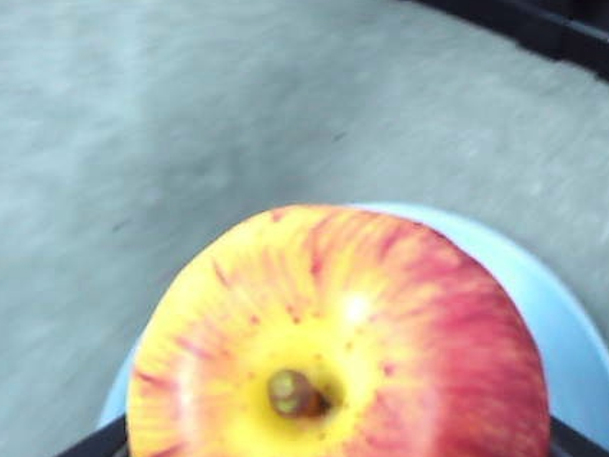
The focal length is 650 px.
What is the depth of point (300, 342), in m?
0.094
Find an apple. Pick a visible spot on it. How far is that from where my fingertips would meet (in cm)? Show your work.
Where the fingertips would meet: at (342, 414), depth ≈ 13.4 cm
Apple: at (339, 405), depth ≈ 9.1 cm
Ahead = object depth - fingertip depth = 9.1 - 13.4 = -4.3 cm
Right of the fingertips ≈ 0.0 cm
Down from the fingertips ≈ -0.9 cm
Total distance = √(ahead² + right² + down²) = √((-4.3)² + 0.0² + (-0.9)²) = 4.4 cm
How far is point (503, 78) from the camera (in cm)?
33.0
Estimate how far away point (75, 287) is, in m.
0.325
